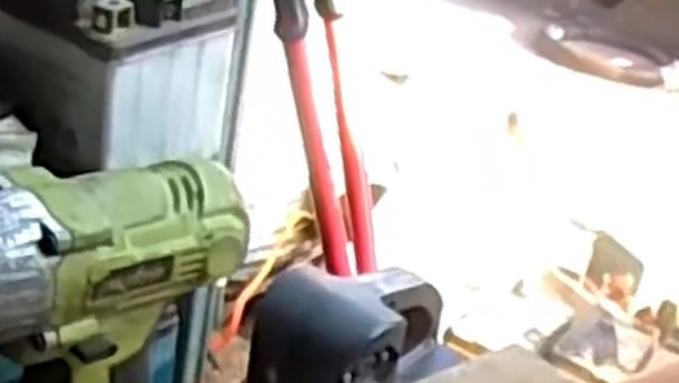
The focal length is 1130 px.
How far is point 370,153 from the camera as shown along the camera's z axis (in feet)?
4.62

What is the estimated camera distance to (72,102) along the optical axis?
50.6 cm

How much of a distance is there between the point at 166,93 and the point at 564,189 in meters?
1.26

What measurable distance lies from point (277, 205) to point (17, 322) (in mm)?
979

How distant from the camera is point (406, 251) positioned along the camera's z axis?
117.2 cm

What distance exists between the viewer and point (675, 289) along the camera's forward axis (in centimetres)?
146.3

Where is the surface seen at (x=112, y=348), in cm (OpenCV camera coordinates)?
(-9.3, 6.4, 46.0)

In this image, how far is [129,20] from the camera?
0.49 m

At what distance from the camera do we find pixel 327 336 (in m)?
0.72

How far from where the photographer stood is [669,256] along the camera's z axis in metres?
1.58

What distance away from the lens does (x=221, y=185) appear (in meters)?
0.48

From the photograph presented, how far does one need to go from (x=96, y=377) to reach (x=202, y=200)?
8.8 centimetres

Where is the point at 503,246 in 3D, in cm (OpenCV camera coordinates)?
(19.4, 6.5, 138.7)

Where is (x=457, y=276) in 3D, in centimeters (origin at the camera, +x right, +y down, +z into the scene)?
(11.5, 8.4, 114.9)

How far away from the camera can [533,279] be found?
133.5 centimetres

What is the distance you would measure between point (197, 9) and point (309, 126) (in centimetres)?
41.2

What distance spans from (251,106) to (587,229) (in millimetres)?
524

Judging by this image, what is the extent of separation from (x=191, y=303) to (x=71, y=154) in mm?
566
